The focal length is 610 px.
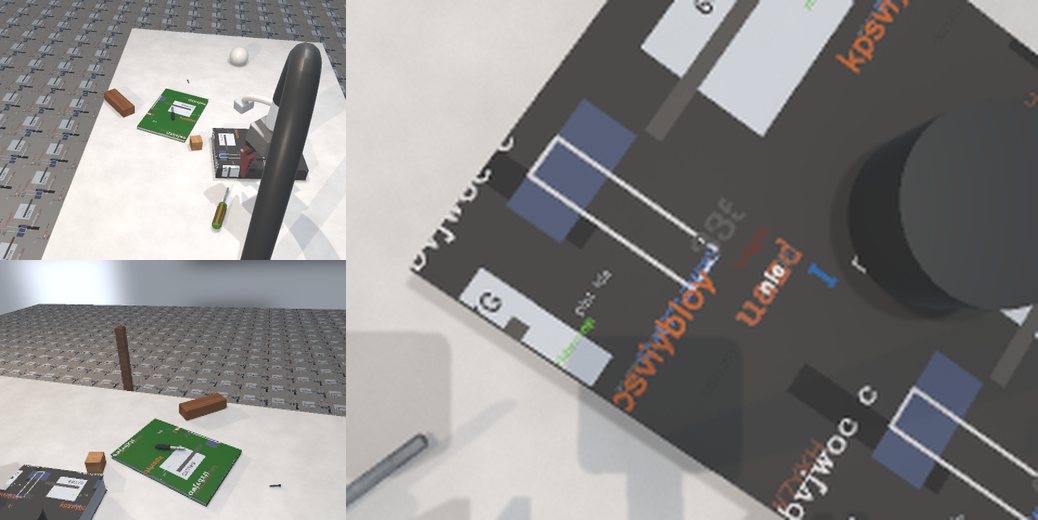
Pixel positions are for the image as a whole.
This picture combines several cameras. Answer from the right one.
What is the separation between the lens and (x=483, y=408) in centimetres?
19.1

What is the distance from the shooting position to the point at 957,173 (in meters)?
0.148

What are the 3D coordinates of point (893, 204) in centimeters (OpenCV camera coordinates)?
(4.9, -1.3, 14.8)

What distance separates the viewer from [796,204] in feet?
0.568

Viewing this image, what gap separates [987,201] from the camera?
5.85 inches

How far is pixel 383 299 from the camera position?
0.616 feet

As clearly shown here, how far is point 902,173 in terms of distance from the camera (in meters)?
0.146

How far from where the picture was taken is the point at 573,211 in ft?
0.536

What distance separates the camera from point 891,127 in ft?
0.586
